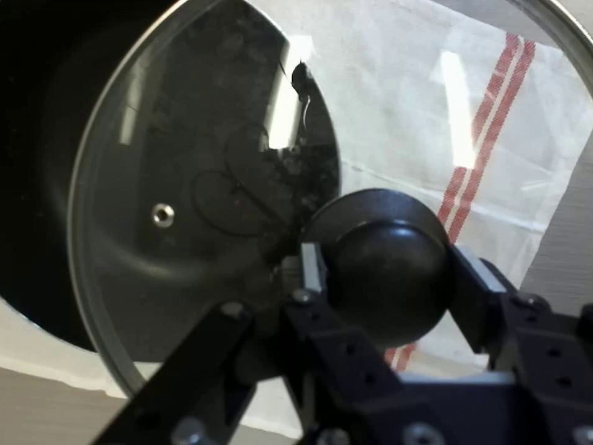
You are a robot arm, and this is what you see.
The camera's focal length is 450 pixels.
Q1. the depth at the spot at pixel [178, 67]?
A1. Depth: 18.9 cm.

Q2. What depth would a depth sensor at the camera report for the spot at pixel [353, 162]?
A2. Estimated at 37.6 cm.

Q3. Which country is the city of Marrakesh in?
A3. Marrakesh is in Morocco.

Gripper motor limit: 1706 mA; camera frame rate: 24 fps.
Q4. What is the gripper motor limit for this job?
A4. 1706 mA

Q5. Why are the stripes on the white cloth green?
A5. They aren't green; they're red.

Q6. distance camera the pot at pixel [7, 185]
A6. 33.7 cm.

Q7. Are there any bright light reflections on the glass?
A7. Yes, bright white reflections.

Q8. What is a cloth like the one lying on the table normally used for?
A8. It is normally used for drying dishes or wiping surfaces.

Q9. How distant is the spot at pixel [7, 310] from the pot at pixel [7, 185]?
A9. Roughly 15.5 cm.

